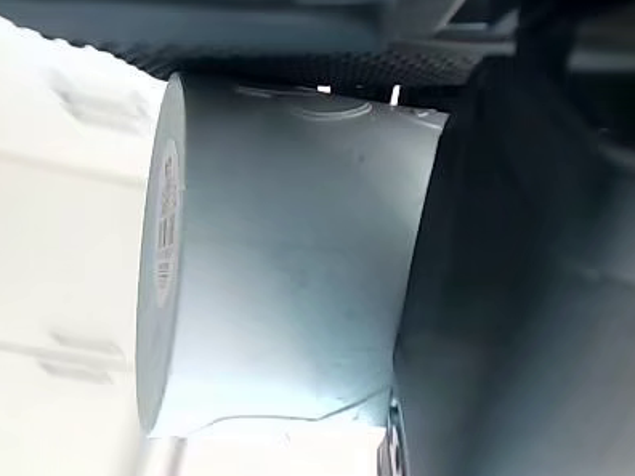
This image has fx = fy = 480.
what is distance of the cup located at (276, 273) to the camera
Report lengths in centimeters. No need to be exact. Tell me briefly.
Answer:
Roughly 7 cm.
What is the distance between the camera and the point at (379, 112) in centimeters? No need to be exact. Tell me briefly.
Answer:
The depth is 9 cm.
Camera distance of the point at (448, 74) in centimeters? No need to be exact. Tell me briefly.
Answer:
8 cm from the camera.
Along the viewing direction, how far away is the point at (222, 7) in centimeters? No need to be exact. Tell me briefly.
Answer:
I'd estimate 5 cm.
